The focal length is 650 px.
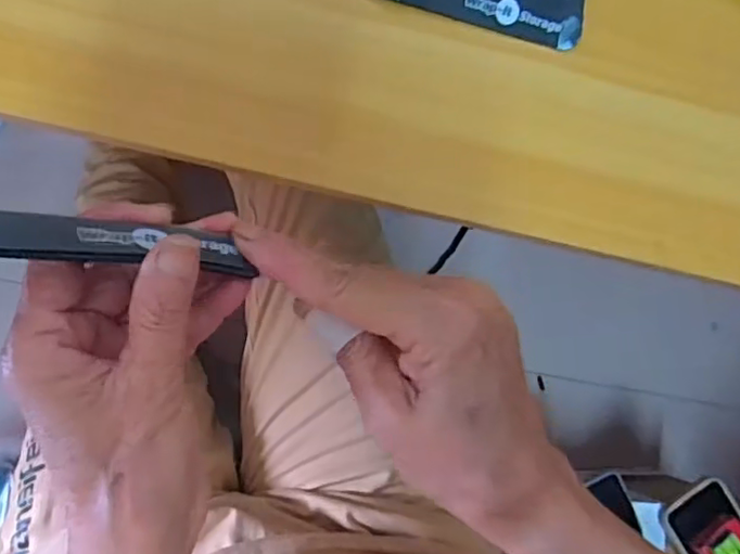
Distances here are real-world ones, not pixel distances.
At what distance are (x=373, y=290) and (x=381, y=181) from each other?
5.03 inches

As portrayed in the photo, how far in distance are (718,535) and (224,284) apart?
67.9 centimetres

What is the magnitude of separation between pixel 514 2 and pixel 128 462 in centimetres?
29.6

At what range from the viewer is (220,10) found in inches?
12.45

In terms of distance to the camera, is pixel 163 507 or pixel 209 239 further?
pixel 209 239

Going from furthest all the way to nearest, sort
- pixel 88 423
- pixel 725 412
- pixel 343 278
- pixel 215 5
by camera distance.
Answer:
pixel 725 412 > pixel 215 5 > pixel 343 278 > pixel 88 423

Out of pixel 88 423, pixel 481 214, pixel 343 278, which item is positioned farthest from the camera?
pixel 481 214

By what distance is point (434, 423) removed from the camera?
0.703ft

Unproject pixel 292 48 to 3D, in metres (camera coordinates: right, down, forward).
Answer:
(-0.040, -0.117, 0.325)

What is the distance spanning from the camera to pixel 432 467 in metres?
0.218

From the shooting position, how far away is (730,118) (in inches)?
15.62

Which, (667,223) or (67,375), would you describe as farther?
(667,223)

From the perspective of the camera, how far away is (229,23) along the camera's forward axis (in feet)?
1.042

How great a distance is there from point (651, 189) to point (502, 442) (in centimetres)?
22.0

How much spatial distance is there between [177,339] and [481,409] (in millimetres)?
102

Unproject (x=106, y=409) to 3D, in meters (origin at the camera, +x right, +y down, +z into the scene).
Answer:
(-0.082, 0.041, 0.195)

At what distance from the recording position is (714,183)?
15.52 inches

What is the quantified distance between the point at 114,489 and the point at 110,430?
1.8 centimetres

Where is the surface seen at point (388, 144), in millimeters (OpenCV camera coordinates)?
(8, -68, 337)

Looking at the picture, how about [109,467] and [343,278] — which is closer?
[109,467]

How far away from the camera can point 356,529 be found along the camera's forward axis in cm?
39.9

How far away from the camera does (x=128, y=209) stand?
217 millimetres

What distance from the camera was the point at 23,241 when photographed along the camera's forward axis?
7.58 inches
